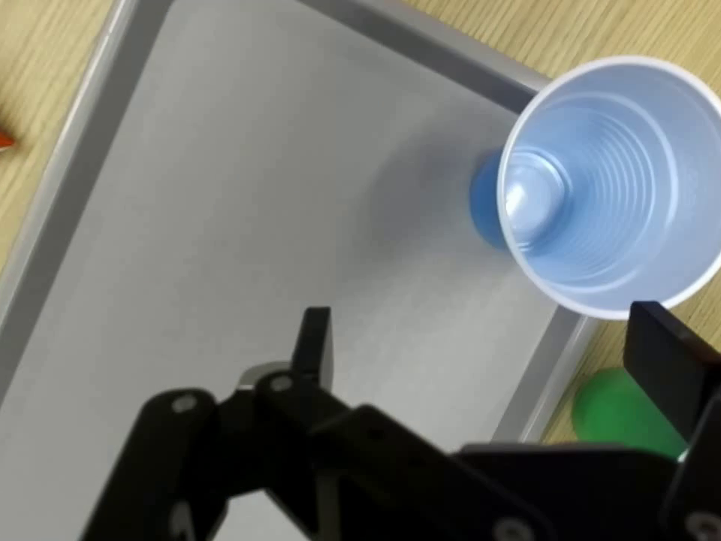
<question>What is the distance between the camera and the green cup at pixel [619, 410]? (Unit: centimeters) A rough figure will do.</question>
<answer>29 cm.</answer>
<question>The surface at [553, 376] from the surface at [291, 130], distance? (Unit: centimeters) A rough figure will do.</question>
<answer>20 cm.</answer>
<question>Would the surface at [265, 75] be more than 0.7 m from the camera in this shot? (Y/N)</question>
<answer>N.</answer>
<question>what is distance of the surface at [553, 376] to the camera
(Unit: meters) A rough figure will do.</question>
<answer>0.31 m.</answer>
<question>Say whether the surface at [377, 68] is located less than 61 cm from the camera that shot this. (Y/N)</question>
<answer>Y.</answer>
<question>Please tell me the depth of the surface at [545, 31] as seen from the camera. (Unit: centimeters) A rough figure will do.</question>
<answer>30 cm.</answer>
